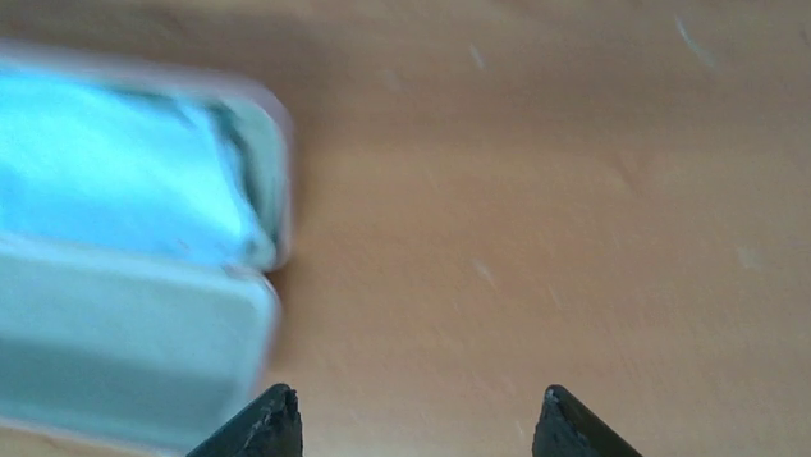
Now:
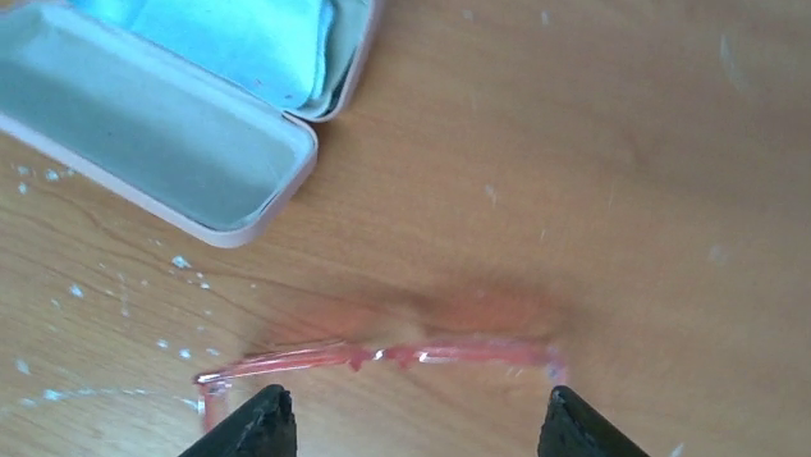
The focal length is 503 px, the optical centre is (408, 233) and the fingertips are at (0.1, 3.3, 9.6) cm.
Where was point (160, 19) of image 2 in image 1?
[48, 210]
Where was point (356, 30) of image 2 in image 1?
[269, 161]
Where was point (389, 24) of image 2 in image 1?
[308, 123]
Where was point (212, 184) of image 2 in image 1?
[177, 384]
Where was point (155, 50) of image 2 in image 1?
[55, 246]
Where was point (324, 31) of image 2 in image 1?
[233, 170]
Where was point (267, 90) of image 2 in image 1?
[198, 251]
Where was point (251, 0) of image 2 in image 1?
[139, 160]
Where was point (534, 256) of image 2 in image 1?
[552, 326]
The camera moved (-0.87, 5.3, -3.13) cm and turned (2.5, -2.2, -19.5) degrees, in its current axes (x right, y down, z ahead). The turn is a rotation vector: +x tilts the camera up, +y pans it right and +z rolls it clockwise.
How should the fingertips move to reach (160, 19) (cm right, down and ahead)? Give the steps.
In image 1: (48, 210)
Lens distortion: small
Without the rotation = (48, 210) rotated by (-2.5, 2.2, 19.5) degrees = (102, 120)
Shift in y = 120 - 19 = 101 px
Pixels from centre = 120 - 233 = -113 px
Depth = (focal length * move down - pixels from centre * move ahead) / shift = (503 * 5.3 - (-113) * (-3.13)) / 101 = (2665.9 - 353.69) / 101 = 2312.21 / 101 = 22.9 cm
Right of the camera ≈ -11.4 cm
Down from the camera ≈ -9.9 cm
Offset = (right, down, depth) - fingertips = (-11.4, -9.9, 22.9) - (0.1, 3.3, 9.6) = (-11.5, -13.2, 13.3) cm
Between the fingers? no
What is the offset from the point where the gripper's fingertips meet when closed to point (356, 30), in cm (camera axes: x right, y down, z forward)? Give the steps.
In image 1: (269, 161)
Lens distortion: small
Without the rotation = (269, 161) rotated by (-2.5, 2.2, 19.5) degrees = (318, 145)
Shift in y = 145 - 30 = 115 px
Pixels from centre = 145 - 233 = -88 px
Depth = (focal length * move down - pixels from centre * move ahead) / shift = (503 * 5.3 - (-88) * (-3.13)) / 115 = (2665.9 - 275.44) / 115 = 2390.46 / 115 = 20.8 cm
Right of the camera = (x - centre x) * depth / focal length = (356 - 408) * 20.8 / 503 = -2.2 cm
Down from the camera = (y - centre y) * depth / focal length = (30 - 233) * 20.8 / 503 = -8.4 cm
Offset = (right, down, depth) - fingertips = (-2.2, -8.4, 20.8) - (0.1, 3.3, 9.6) = (-2.3, -11.7, 11.2) cm
Between the fingers? no
